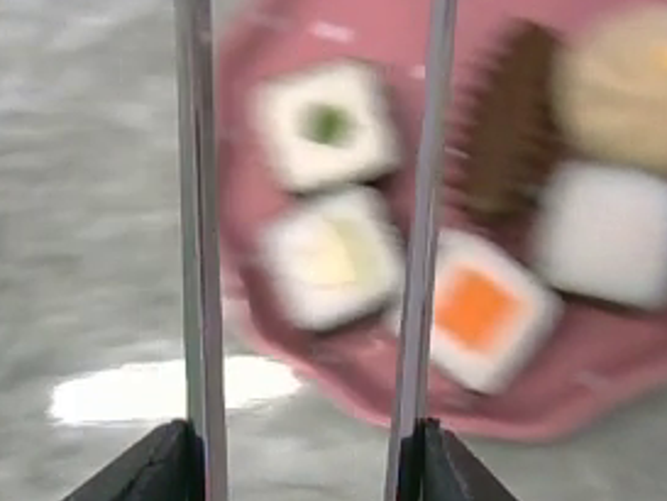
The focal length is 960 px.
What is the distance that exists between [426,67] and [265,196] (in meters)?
0.072

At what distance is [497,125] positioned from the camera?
0.313m

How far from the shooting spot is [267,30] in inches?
13.94

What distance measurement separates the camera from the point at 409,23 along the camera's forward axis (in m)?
0.353

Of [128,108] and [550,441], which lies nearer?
[550,441]

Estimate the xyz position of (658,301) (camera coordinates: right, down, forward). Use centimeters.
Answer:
(9.9, 1.6, 29.1)

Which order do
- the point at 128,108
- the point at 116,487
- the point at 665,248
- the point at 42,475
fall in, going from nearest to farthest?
1. the point at 116,487
2. the point at 665,248
3. the point at 42,475
4. the point at 128,108

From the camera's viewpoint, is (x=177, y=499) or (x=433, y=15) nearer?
(x=177, y=499)

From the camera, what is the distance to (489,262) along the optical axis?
0.303m

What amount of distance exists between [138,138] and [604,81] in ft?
0.564

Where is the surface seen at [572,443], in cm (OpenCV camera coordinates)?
(8.0, 6.5, 31.7)

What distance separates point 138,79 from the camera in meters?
0.376

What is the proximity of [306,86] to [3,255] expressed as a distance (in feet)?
0.443

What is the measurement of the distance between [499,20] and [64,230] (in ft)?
0.581

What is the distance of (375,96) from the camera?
324 mm

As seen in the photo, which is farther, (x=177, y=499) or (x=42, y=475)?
(x=42, y=475)

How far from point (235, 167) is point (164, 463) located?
228 millimetres

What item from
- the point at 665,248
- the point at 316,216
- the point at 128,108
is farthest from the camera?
the point at 128,108

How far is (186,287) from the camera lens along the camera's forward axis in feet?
1.130

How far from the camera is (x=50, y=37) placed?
386mm

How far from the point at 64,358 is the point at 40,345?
1.1 cm

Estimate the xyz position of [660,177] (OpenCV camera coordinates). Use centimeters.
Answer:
(10.3, -2.3, 30.3)

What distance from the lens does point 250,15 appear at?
13.76 inches
